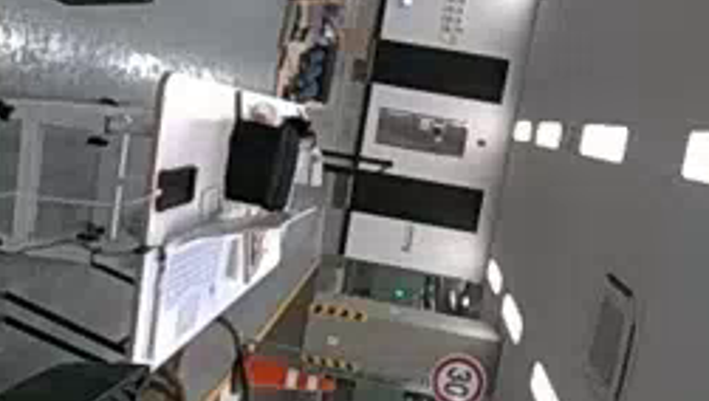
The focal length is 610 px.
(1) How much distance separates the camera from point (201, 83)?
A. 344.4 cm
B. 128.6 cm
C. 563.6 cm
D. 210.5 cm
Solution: B. 128.6 cm
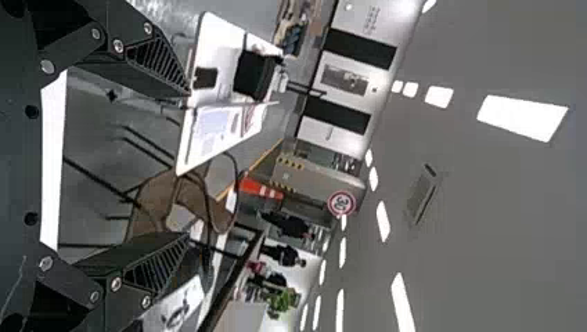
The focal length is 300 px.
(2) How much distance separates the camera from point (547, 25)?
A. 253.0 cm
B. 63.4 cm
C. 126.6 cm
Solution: A. 253.0 cm
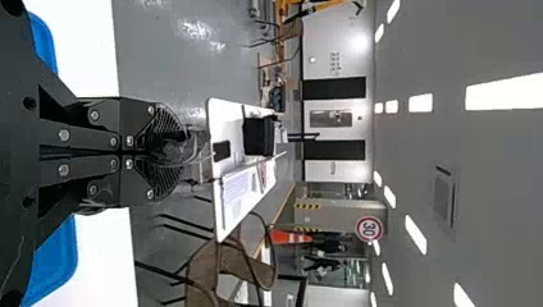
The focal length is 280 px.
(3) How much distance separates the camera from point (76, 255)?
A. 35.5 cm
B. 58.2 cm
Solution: A. 35.5 cm
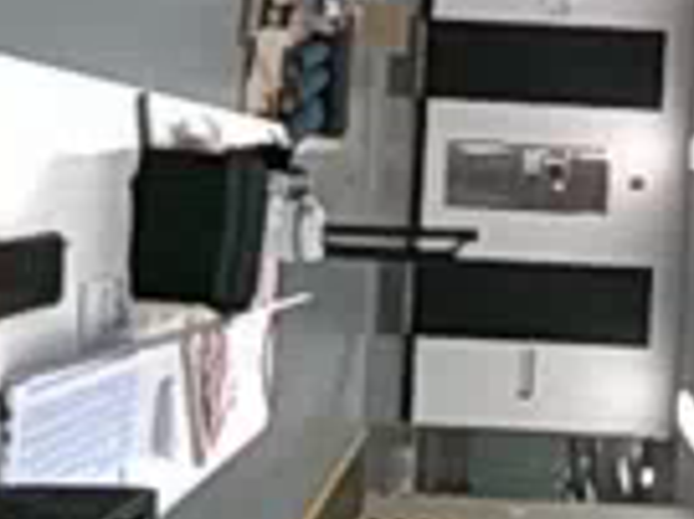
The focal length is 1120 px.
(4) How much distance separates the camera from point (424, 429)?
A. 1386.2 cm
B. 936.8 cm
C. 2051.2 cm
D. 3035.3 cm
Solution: B. 936.8 cm
